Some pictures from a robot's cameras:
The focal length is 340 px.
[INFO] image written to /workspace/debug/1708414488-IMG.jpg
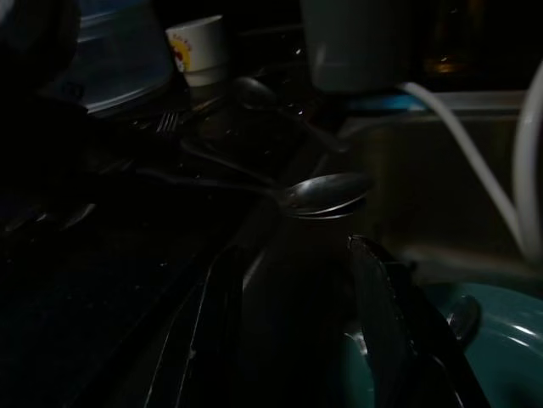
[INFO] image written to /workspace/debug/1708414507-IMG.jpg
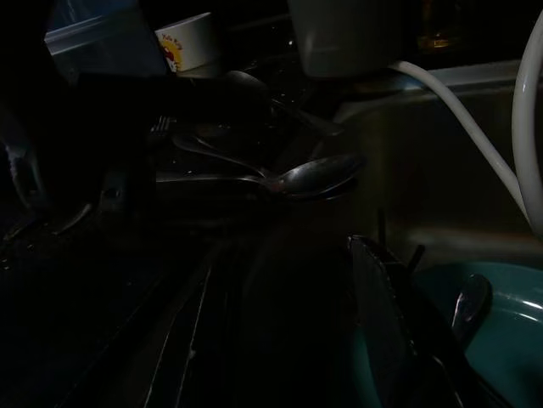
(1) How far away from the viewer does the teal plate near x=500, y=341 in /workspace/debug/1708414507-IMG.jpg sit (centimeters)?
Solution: 24.4
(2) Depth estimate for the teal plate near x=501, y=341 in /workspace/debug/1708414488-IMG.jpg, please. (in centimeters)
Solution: 25.6
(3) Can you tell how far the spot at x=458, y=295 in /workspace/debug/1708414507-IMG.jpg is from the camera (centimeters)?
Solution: 27.5
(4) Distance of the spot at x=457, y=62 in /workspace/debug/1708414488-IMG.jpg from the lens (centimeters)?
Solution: 35.2
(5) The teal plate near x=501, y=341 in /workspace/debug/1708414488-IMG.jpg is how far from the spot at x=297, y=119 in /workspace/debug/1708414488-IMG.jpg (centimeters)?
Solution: 25.2
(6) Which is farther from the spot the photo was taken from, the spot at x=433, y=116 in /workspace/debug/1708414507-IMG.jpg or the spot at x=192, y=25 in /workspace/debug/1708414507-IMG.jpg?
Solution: spot at x=192, y=25 in /workspace/debug/1708414507-IMG.jpg
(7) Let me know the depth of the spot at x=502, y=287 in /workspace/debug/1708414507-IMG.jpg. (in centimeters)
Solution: 26.5
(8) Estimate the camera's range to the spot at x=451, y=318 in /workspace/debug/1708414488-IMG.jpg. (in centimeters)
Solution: 27.5
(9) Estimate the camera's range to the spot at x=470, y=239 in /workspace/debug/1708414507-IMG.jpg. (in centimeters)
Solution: 34.9
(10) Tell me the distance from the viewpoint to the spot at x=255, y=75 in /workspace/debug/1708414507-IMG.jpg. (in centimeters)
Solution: 43.4
